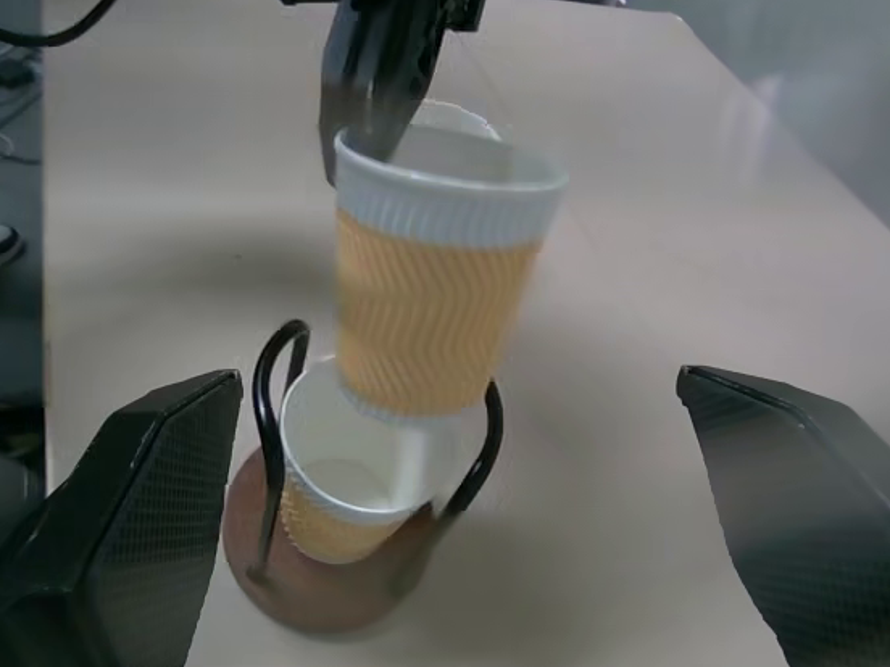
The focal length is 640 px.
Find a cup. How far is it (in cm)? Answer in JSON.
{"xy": [444, 224], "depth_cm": 16.1}
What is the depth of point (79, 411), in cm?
32.5
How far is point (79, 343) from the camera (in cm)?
34.9
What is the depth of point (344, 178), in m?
0.17
